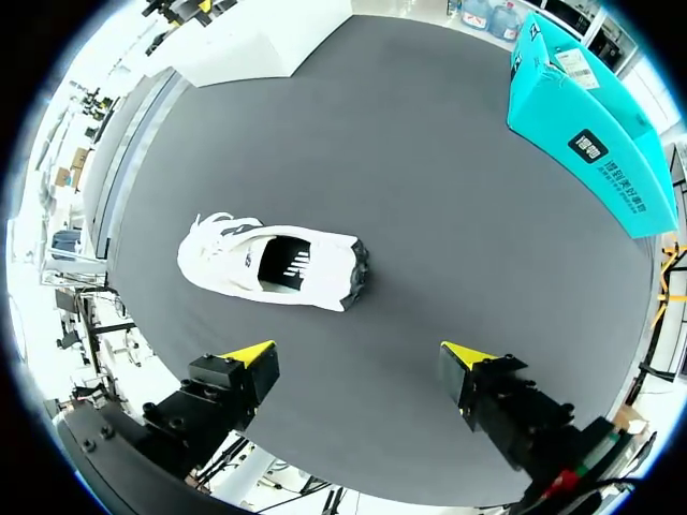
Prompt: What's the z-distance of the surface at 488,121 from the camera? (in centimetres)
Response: About 25.9 cm from the camera.

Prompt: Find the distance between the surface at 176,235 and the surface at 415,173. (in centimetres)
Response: About 44.5 cm, straight-line.

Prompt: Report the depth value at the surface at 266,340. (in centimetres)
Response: It's about 29.4 cm away.

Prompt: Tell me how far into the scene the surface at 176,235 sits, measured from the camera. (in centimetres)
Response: Estimated at 33.5 cm.

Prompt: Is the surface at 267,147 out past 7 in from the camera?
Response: Yes.

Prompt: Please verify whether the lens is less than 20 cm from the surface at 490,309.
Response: No.

